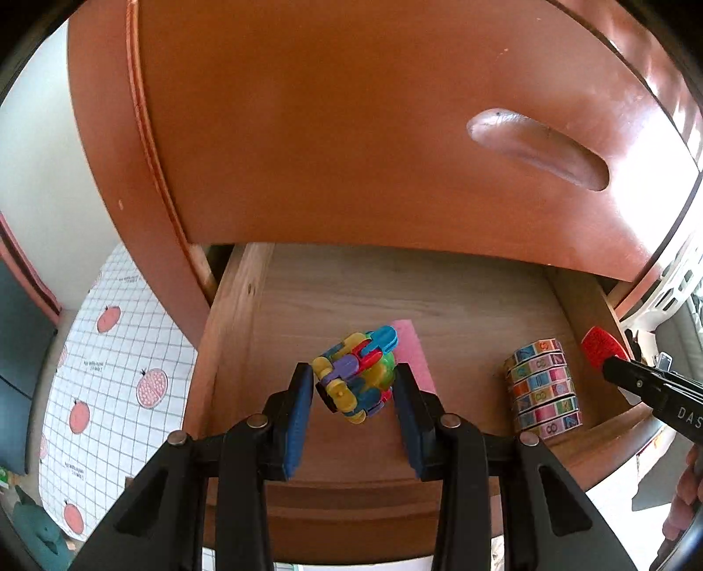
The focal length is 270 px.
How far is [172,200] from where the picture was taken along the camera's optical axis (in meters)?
0.111

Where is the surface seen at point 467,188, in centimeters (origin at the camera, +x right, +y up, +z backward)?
(5.6, 5.4, -11.3)

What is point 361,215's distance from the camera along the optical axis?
0.127m

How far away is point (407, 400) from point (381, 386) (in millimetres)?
28

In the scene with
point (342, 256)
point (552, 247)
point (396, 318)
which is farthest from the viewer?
point (342, 256)

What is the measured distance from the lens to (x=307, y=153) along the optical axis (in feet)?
0.329

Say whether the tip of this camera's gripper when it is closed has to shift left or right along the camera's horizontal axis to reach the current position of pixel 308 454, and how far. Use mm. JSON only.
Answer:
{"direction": "left", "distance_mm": 27}

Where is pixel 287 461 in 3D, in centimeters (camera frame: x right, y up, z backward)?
(-1.8, -4.6, -6.7)

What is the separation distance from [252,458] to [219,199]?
113 mm

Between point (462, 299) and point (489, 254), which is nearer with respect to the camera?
point (489, 254)

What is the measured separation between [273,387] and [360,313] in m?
0.098

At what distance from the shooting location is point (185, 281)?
0.153 m

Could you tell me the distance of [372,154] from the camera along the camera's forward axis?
102 millimetres

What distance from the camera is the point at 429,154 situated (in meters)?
0.101

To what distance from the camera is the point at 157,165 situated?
0.303 feet

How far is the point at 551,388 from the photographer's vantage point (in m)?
0.149

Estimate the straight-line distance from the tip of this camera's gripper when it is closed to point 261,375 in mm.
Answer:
94

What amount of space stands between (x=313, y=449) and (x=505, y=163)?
0.654ft

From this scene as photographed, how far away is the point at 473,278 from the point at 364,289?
4.92 inches

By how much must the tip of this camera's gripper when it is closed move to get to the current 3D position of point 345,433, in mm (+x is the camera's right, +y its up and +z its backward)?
(-3, -55, -39)

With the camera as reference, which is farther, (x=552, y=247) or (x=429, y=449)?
(x=552, y=247)

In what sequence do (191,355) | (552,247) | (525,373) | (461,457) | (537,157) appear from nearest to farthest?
(461,457)
(537,157)
(552,247)
(525,373)
(191,355)

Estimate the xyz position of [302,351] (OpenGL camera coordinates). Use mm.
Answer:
(-38, -39, -211)

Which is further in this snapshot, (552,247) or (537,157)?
(552,247)

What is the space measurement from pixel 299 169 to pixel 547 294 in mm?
322

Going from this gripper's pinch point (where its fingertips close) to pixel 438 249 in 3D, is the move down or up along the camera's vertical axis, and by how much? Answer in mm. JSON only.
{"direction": "up", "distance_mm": 64}

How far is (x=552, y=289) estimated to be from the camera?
28.0 centimetres
